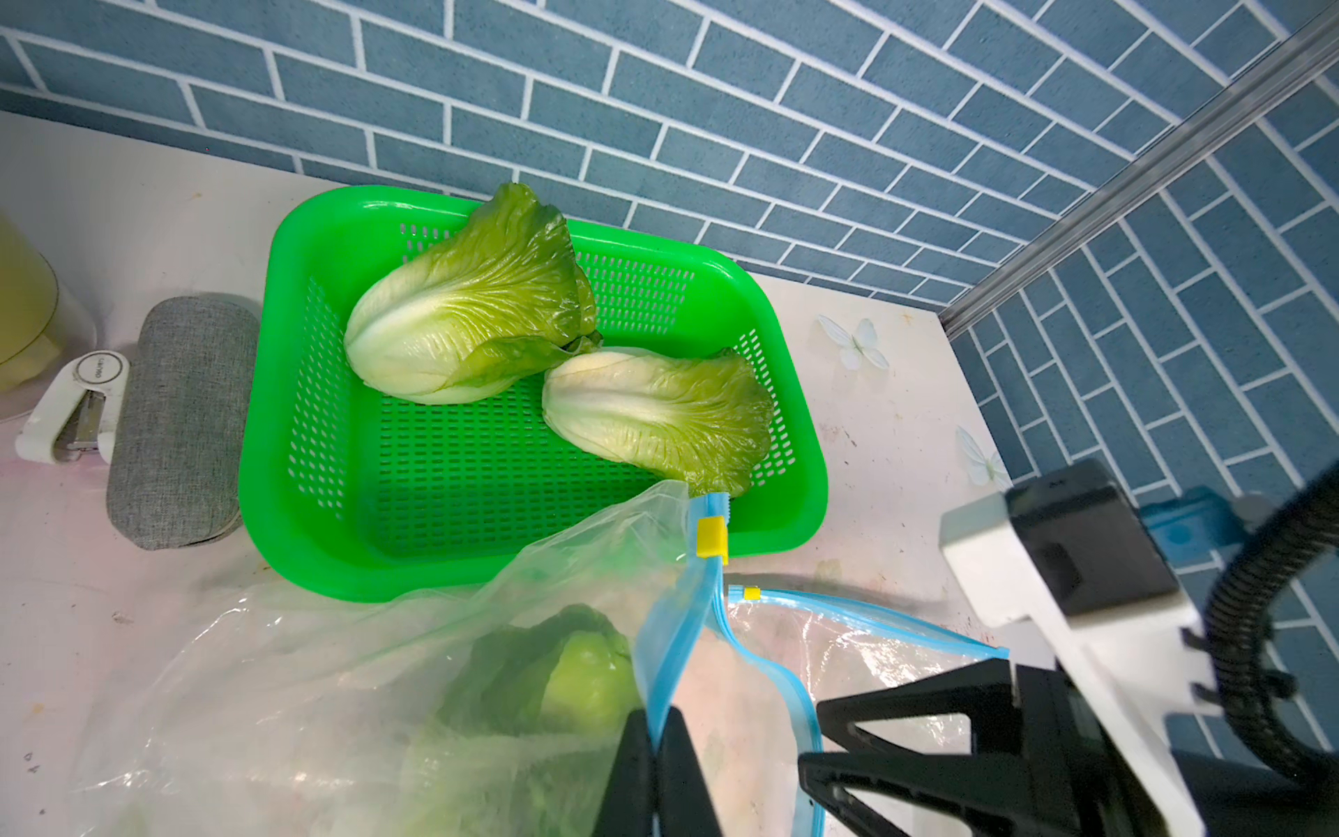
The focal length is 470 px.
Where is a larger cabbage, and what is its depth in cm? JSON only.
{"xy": [471, 318], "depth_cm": 30.7}
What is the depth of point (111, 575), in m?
0.27
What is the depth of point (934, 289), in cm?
71.1
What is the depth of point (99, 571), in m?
0.27
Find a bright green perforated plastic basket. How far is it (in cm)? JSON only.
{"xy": [261, 434], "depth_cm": 24.0}
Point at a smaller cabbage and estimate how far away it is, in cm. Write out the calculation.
Location: (658, 413)
Edges: (543, 417), (770, 425)
Apparent size = √((770 - 543)² + (425 - 417)²) = 227 px
Actual size ≈ 17.3 cm
Distance from the camera = focal length · actual size / apparent size = 470 · 17.3 / 227 = 35.8 cm
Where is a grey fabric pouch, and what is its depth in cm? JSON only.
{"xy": [182, 421], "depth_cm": 28.2}
